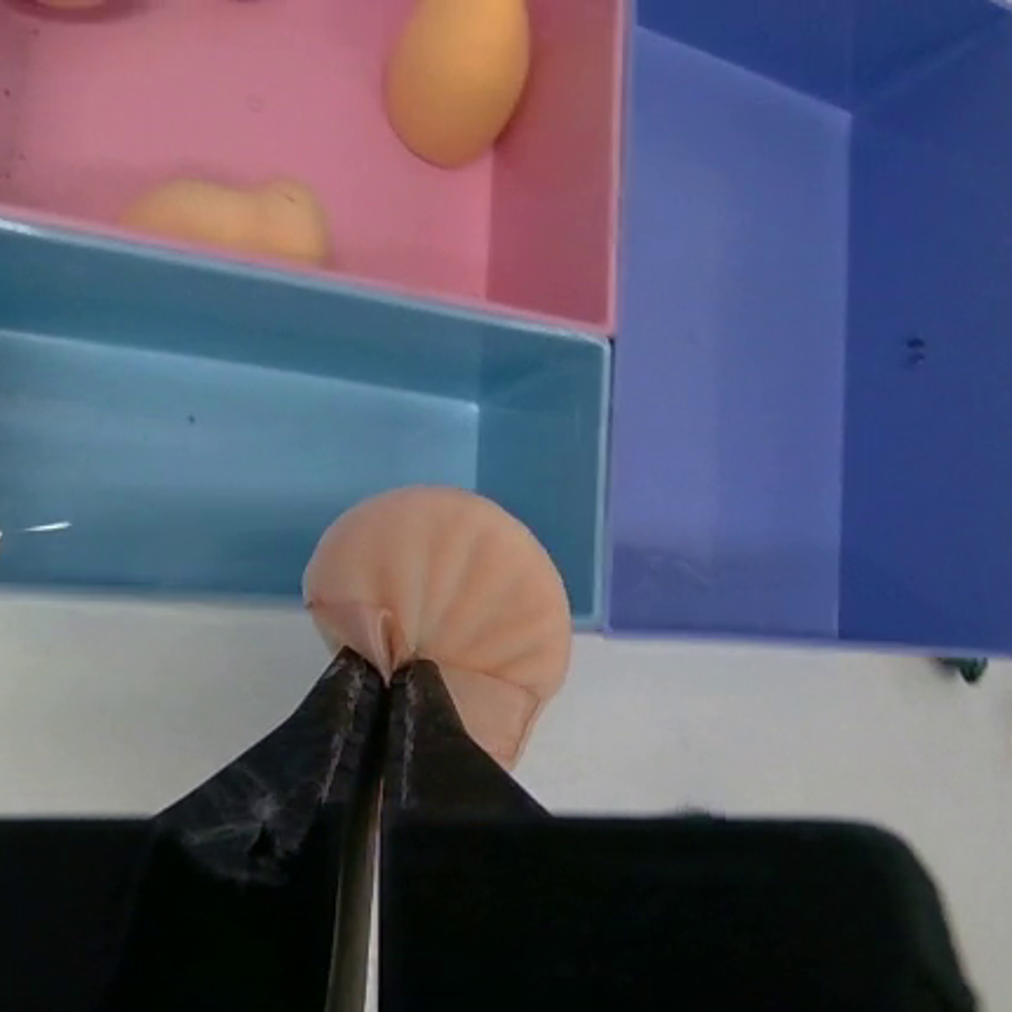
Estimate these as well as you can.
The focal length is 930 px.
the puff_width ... 2.8 centimeters.
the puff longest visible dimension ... 4.3 centimeters.
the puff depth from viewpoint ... 14.0 centimeters.
